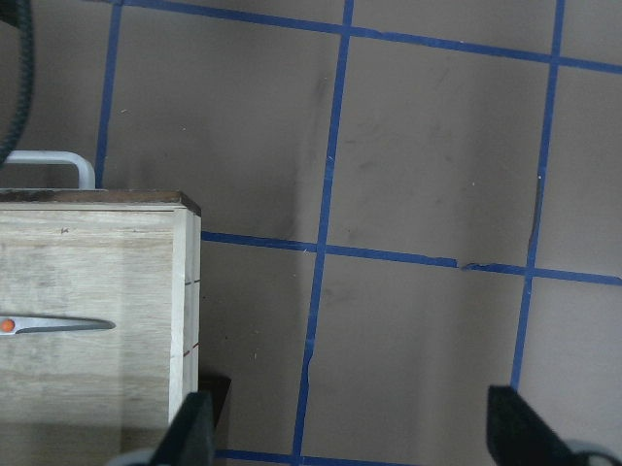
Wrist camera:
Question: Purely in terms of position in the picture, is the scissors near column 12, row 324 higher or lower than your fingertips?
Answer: Higher.

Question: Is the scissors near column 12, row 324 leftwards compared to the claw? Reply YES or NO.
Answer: YES.

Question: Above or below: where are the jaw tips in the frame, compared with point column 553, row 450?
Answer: Above.

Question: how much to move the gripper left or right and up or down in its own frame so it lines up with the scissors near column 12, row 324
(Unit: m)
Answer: Left by 0.255m, then down by 0.035m.

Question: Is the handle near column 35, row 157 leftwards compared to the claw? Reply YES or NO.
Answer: YES.

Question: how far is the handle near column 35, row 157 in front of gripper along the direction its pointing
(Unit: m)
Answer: About 0.188m.

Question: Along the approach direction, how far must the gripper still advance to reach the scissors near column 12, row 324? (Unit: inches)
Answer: About 7.6in.

